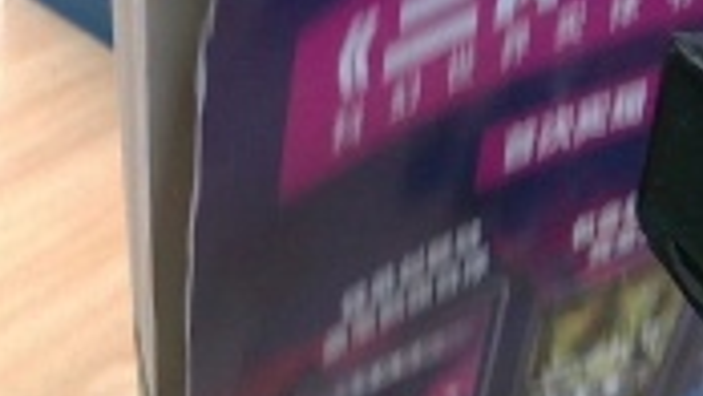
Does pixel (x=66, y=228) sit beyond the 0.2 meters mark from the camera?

Yes.

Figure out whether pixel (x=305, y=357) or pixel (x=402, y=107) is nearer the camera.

pixel (x=402, y=107)

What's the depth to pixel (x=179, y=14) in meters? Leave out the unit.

0.090

